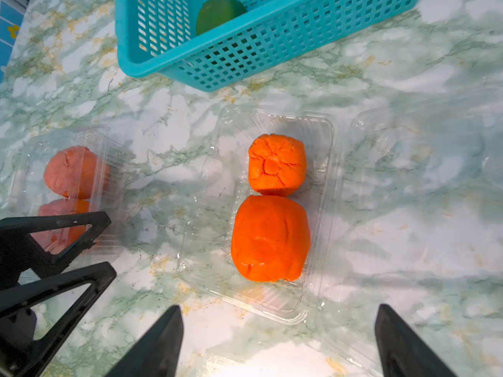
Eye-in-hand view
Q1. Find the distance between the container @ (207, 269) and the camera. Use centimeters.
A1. It's roughly 29.1 cm from the lens.

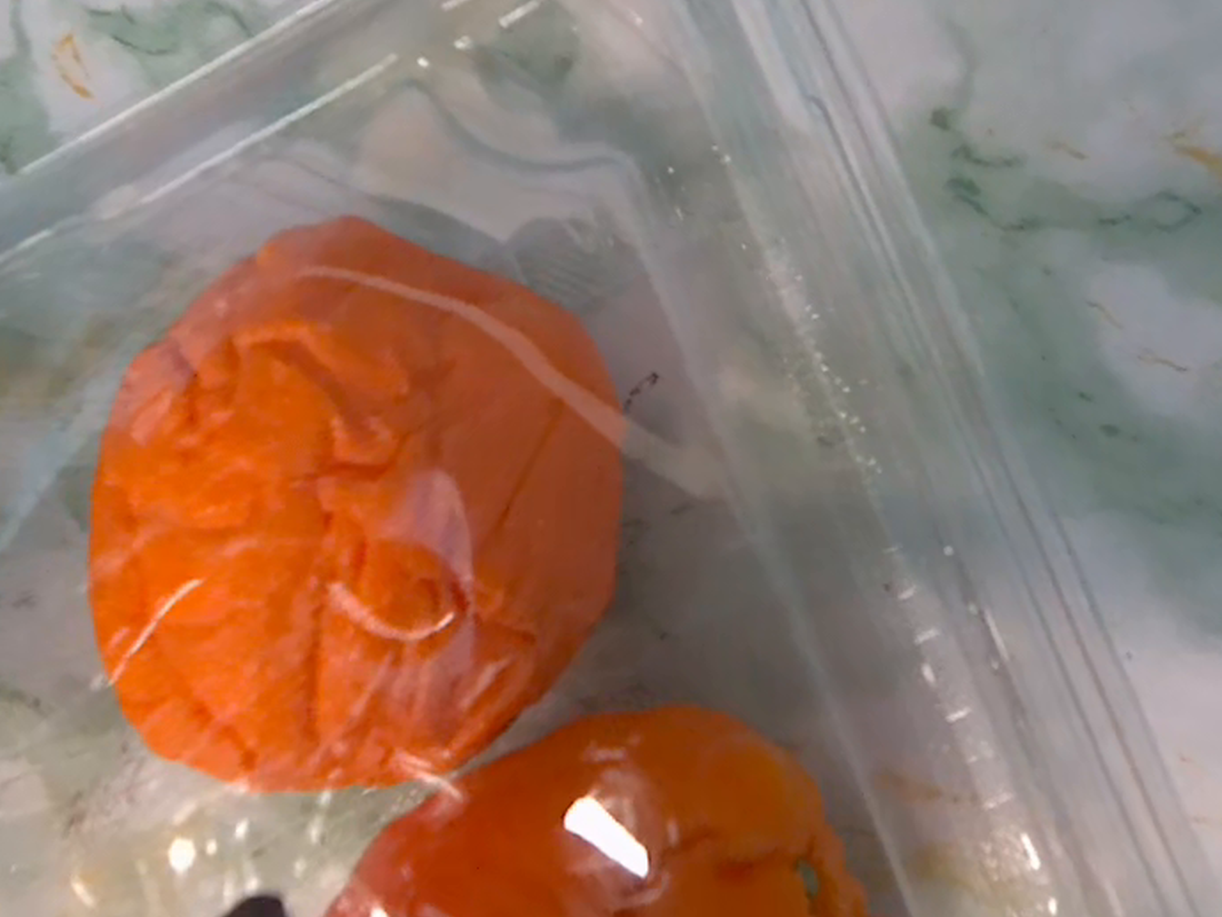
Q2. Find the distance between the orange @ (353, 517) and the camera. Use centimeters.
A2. It's roughly 14.3 cm from the lens.

